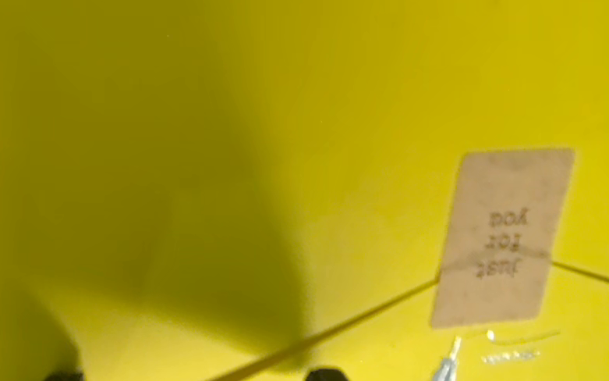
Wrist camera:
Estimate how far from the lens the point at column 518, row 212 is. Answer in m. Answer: 0.12 meters
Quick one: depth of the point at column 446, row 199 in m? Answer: 0.11 meters
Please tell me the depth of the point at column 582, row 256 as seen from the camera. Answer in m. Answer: 0.13 meters
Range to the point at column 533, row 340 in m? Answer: 0.13 meters
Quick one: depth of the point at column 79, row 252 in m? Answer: 0.09 meters
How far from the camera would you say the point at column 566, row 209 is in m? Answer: 0.12 meters
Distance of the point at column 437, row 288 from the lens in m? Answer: 0.12 meters
